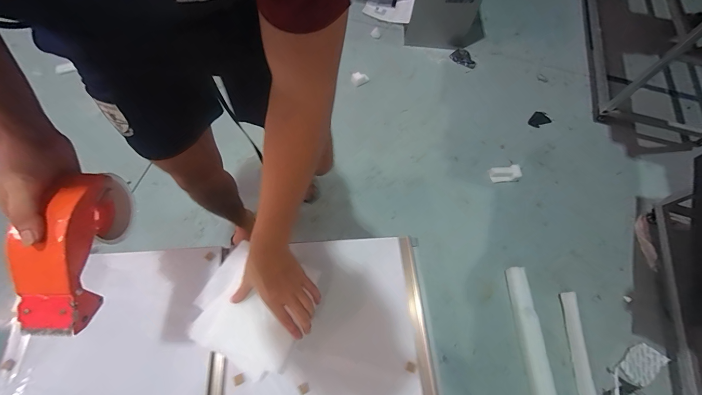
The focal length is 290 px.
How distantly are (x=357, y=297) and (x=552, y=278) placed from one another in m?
0.94

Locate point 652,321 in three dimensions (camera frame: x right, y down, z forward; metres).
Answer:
(1.084, 0.447, 1.058)

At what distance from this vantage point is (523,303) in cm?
108.3

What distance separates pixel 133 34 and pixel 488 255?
1244 mm

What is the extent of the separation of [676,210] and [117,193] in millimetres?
1758

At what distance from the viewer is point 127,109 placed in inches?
20.53

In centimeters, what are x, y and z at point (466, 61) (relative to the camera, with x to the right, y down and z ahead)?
(62.7, -73.7, 159.9)

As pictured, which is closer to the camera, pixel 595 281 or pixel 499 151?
pixel 595 281

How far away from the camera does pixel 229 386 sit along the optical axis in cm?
49.0

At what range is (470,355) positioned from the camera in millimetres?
1027

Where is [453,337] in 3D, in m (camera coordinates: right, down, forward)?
(0.368, 0.500, 1.056)

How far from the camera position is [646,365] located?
3.304 ft

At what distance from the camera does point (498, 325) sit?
1.07 metres

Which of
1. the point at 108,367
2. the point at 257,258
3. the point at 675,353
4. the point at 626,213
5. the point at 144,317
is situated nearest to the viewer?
the point at 257,258

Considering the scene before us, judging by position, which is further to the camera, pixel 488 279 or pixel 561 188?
pixel 561 188

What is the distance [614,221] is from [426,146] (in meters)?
0.86

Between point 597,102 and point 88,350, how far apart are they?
2.20m

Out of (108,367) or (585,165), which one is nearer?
(108,367)

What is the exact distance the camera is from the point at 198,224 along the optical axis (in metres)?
1.18

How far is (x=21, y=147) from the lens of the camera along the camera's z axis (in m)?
0.30

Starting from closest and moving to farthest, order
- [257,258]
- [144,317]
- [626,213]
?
[257,258], [144,317], [626,213]

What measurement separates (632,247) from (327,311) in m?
1.37

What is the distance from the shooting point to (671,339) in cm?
102.1
